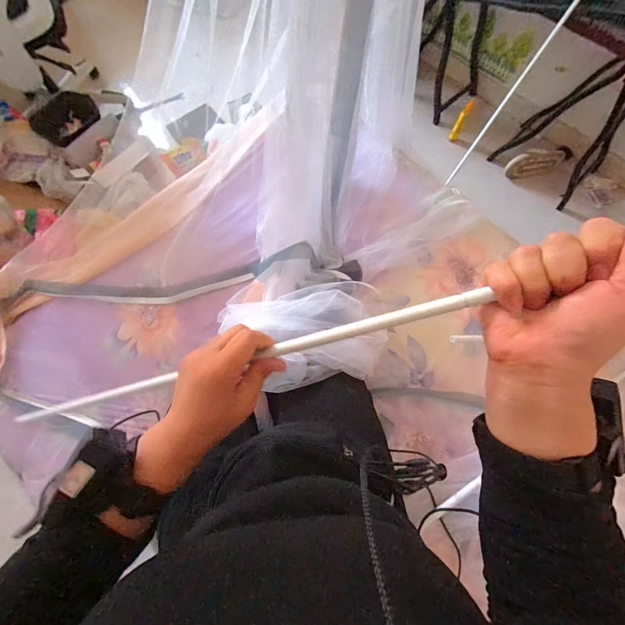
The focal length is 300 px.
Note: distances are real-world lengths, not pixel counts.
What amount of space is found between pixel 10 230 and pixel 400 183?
121.5 cm

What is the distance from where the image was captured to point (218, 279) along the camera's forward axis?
83.4cm

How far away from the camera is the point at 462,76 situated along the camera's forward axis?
64.48 inches

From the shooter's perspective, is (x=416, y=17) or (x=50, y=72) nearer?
(x=416, y=17)

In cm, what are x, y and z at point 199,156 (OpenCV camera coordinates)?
(-47.1, -65.1, 126.3)

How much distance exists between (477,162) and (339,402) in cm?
149.4

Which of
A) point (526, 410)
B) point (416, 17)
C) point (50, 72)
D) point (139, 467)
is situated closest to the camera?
point (526, 410)

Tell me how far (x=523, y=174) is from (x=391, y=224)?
1.01 meters

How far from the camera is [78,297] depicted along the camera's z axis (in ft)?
2.79

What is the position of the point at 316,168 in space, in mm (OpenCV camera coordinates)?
(9, -343, 719)

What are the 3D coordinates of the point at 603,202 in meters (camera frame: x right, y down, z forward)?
(1.376, -0.521, 1.435)

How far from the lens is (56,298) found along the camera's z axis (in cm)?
83.7

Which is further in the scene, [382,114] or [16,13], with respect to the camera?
[16,13]

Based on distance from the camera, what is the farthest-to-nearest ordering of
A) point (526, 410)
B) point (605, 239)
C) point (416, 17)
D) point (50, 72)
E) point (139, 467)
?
point (50, 72), point (416, 17), point (139, 467), point (526, 410), point (605, 239)

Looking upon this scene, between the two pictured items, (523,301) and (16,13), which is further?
(16,13)

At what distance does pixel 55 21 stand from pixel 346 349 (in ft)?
5.86

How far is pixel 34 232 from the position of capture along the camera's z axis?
1002 millimetres

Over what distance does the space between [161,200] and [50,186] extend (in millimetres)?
935

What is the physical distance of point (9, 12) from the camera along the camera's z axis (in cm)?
110.4

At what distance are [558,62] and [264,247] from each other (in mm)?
1700

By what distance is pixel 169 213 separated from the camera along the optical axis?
0.87 m

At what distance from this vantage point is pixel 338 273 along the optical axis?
29.57 inches

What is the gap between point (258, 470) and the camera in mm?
393
